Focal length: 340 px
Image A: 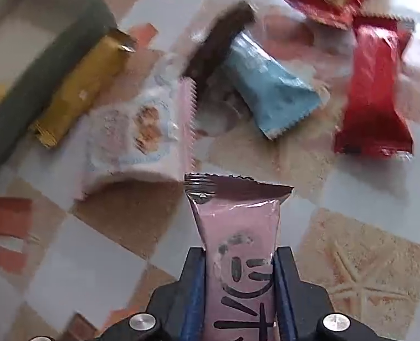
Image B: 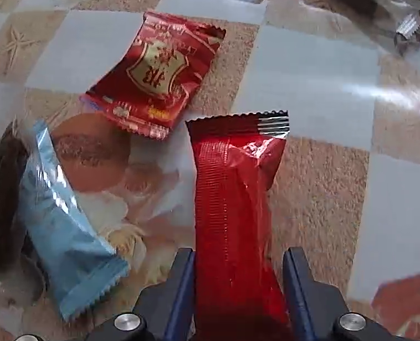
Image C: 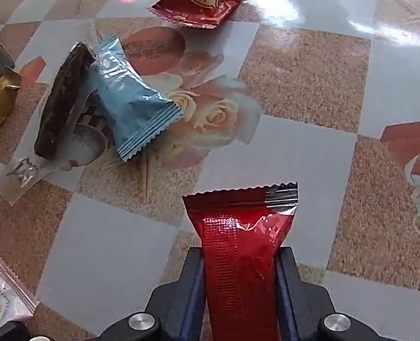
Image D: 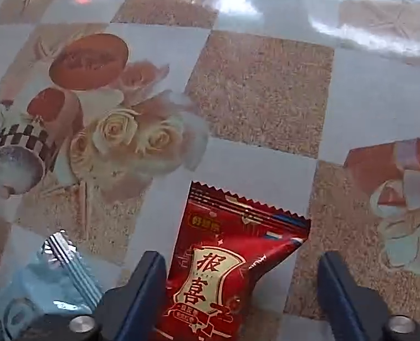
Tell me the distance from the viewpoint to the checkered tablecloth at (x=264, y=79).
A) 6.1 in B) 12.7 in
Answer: A) 6.1 in
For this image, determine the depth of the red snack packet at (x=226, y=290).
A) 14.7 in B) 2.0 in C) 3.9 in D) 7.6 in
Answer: C) 3.9 in
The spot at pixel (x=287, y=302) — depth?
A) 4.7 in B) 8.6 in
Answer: A) 4.7 in
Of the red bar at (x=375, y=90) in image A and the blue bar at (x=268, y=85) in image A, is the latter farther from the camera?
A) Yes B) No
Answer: A) Yes
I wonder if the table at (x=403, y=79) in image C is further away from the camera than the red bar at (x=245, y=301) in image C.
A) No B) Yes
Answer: B) Yes
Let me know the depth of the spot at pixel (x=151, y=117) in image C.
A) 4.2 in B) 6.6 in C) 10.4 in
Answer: B) 6.6 in
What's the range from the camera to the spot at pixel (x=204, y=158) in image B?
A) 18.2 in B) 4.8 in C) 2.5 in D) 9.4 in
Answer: B) 4.8 in
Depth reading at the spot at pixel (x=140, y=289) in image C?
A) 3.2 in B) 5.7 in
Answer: B) 5.7 in
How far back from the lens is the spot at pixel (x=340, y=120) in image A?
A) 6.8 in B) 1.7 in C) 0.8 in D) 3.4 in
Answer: A) 6.8 in
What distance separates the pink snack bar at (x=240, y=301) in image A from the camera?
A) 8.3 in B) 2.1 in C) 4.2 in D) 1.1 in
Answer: C) 4.2 in
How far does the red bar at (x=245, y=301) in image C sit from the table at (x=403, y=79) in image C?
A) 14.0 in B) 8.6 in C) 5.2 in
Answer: C) 5.2 in
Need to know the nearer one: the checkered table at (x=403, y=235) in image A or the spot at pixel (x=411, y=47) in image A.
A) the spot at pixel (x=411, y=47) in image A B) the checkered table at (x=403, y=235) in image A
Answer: B) the checkered table at (x=403, y=235) in image A
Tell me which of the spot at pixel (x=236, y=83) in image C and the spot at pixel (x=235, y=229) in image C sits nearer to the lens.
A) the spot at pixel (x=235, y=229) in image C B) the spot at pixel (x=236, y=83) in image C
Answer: A) the spot at pixel (x=235, y=229) in image C
